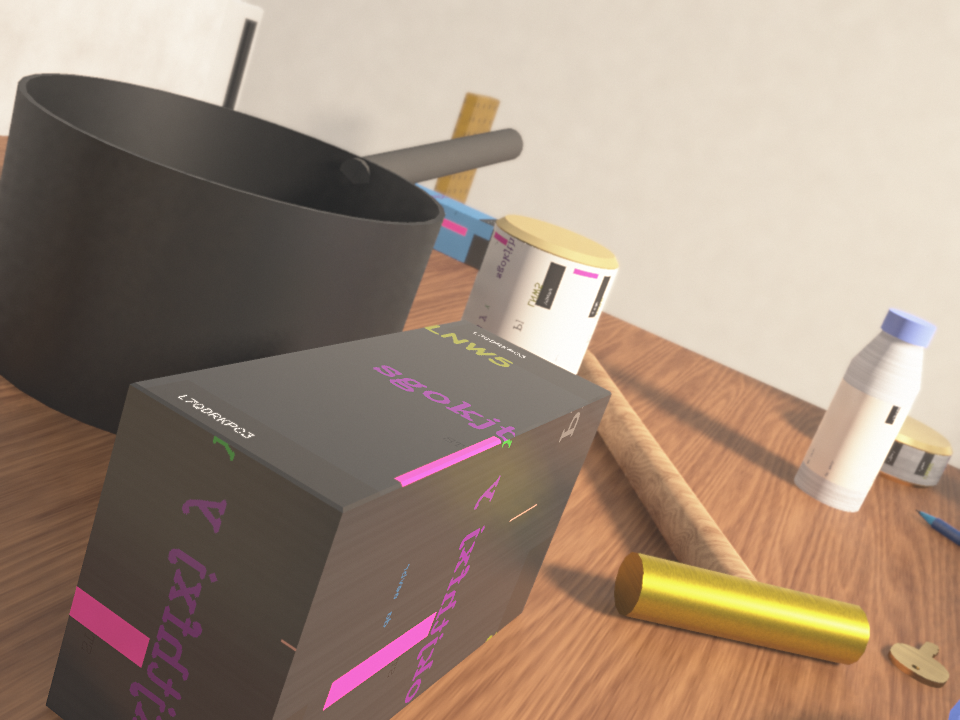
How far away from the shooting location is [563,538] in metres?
0.49

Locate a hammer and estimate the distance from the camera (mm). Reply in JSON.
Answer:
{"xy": [702, 544], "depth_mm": 488}

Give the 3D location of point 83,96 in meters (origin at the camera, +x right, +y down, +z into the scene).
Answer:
(-0.198, -0.132, 0.529)

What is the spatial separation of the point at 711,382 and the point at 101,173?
576 millimetres

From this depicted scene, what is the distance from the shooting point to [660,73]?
3419mm

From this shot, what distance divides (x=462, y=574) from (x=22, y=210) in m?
0.25

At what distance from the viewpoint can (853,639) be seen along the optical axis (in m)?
0.46

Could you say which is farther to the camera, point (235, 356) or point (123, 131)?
point (123, 131)

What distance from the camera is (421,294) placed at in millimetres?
815

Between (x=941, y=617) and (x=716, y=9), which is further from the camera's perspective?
(x=716, y=9)

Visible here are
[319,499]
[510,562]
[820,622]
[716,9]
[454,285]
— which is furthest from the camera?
[716,9]

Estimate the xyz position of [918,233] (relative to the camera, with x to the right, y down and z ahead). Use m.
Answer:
(1.323, -0.382, 3.199)

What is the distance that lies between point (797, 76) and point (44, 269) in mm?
3169

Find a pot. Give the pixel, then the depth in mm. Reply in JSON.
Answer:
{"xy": [195, 248], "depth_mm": 415}

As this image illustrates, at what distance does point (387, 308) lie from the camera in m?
0.48

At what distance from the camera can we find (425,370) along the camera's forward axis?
33.9cm

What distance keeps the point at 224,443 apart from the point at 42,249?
0.749 feet

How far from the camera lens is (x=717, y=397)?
2.726 ft

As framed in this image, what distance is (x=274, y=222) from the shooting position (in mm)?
417
